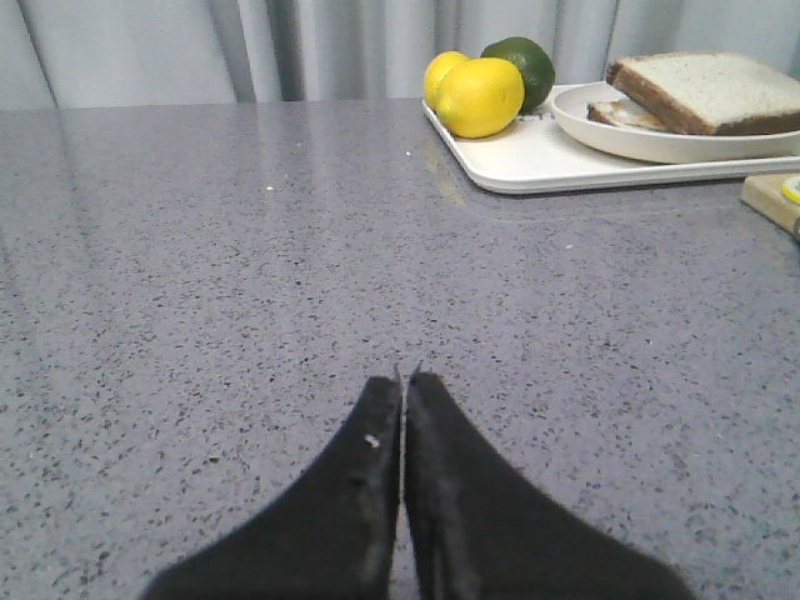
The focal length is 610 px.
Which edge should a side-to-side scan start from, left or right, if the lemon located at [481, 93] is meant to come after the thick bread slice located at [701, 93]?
right
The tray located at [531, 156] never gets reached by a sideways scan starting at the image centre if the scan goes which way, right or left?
left
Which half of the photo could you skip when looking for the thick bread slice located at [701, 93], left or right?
left
